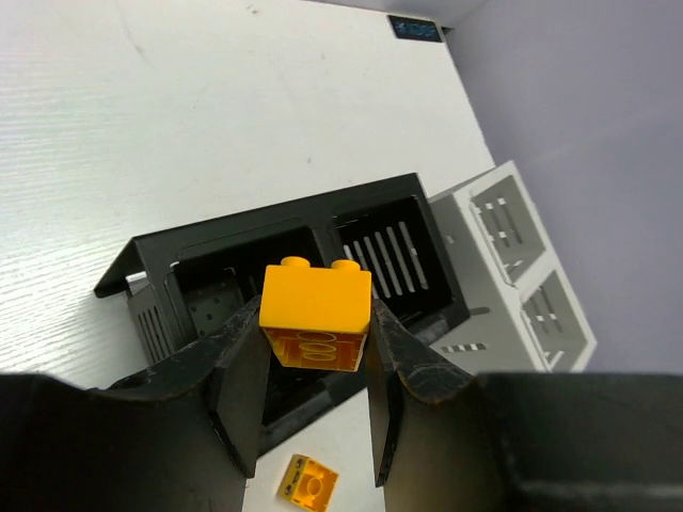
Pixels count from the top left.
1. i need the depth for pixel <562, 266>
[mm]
626
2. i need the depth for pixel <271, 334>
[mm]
131
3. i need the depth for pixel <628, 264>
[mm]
565
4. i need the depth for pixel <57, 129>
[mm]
280
